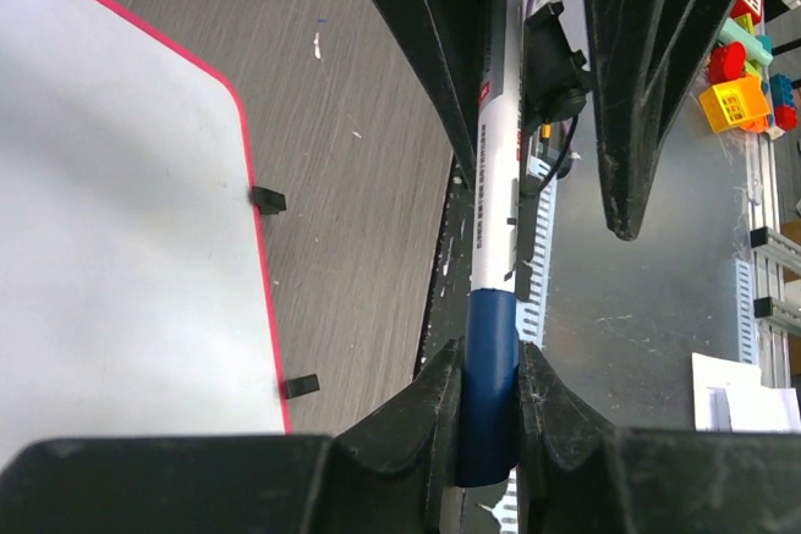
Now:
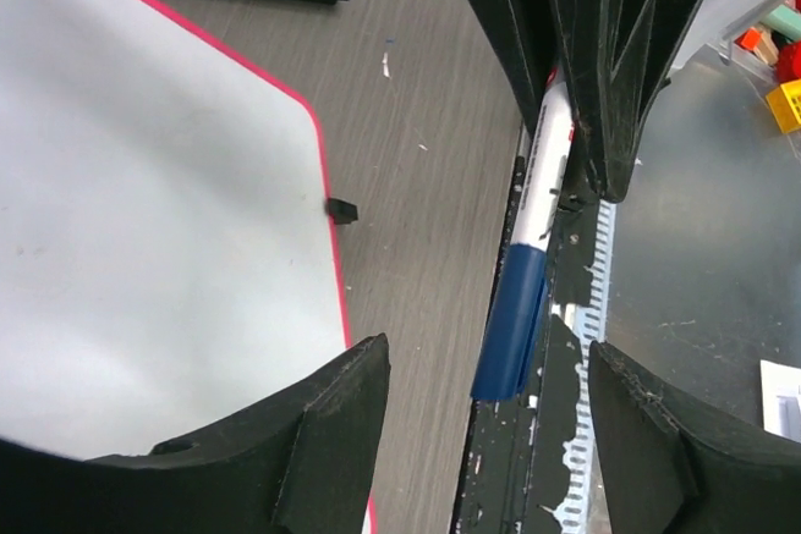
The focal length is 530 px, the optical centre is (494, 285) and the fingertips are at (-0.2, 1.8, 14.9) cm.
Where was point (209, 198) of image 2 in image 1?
[113, 182]
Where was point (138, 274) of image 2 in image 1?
[23, 266]
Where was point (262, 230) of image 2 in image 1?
[177, 219]
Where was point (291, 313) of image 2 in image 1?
[210, 309]
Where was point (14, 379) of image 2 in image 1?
out of view
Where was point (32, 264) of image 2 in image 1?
out of view
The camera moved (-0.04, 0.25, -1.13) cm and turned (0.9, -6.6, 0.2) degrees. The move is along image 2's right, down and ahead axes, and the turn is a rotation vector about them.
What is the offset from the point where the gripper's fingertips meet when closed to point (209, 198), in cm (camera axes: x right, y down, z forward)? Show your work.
In image 1: (113, 182)
Lens distortion: small, but there's too little parallax to triangulate reliably
Depth ≈ 29.4 cm
Right of the camera ≈ -16.0 cm
Down from the camera ≈ -4.9 cm
From the fingertips = (right, down, depth) − fingertips = (-16.0, -4.9, 29.4) − (-0.2, 1.8, 14.9) = (-15.8, -6.7, 14.5) cm
Would closing now pinch that exact spot? no
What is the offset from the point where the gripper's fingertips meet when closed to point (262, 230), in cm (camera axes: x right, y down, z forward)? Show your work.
In image 1: (177, 219)
Lens distortion: small
Without the rotation = (177, 219) rotated by (-0.9, 6.6, -0.2) degrees = (255, 232)
Shift in x = 255 − 262 = -7 px, too small to triangulate
Depth ≈ 33.2 cm
Right of the camera ≈ -14.7 cm
Down from the camera ≈ -3.5 cm
From the fingertips = (right, down, depth) − fingertips = (-14.7, -3.5, 33.2) − (-0.2, 1.8, 14.9) = (-14.5, -5.3, 18.3) cm
Would closing now pinch that exact spot? no
